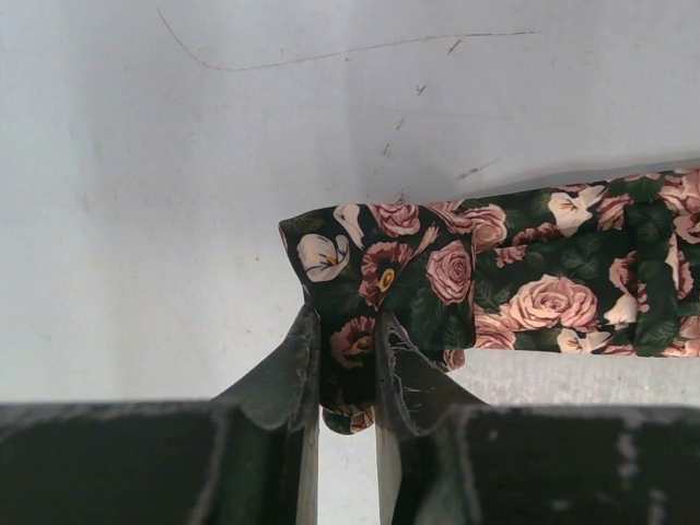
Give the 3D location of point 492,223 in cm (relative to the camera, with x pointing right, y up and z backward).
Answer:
(5.3, 1.4, -17.3)

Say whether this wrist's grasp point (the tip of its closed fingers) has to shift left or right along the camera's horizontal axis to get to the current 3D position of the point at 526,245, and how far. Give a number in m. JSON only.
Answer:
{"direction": "right", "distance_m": 0.064}

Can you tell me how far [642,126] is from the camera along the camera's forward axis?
159 millimetres

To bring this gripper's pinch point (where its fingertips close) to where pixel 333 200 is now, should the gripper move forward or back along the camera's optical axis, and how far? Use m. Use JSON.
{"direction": "forward", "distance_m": 0.056}

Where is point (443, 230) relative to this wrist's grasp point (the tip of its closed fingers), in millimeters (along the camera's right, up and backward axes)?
(29, 28, -1)

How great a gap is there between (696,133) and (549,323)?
3.15 inches

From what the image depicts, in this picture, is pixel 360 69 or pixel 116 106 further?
pixel 116 106

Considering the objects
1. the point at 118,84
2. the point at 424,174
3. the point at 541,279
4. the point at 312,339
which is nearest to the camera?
the point at 312,339

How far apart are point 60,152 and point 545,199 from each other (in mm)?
247

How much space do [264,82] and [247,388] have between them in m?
0.160

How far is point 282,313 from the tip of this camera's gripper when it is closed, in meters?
0.082

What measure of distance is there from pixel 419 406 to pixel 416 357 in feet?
0.090

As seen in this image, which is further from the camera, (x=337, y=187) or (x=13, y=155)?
(x=13, y=155)

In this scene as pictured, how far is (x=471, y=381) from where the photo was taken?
0.197 metres

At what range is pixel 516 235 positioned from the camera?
0.565ft

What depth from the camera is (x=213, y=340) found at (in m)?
0.242

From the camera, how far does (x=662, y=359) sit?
0.170m

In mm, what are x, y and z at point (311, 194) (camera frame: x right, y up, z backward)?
(-17, 30, -208)

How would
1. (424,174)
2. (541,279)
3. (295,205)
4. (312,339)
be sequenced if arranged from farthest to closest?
(295,205)
(424,174)
(541,279)
(312,339)

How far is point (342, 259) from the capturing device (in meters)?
0.122

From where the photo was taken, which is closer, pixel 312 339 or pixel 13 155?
pixel 312 339

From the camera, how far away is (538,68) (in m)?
0.167

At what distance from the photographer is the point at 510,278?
0.170 metres

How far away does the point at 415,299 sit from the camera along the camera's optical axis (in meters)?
0.147

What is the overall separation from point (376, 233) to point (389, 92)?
87 millimetres

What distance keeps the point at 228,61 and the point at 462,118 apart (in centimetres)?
10.8

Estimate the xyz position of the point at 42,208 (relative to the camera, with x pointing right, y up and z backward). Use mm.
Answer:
(-175, 31, -269)
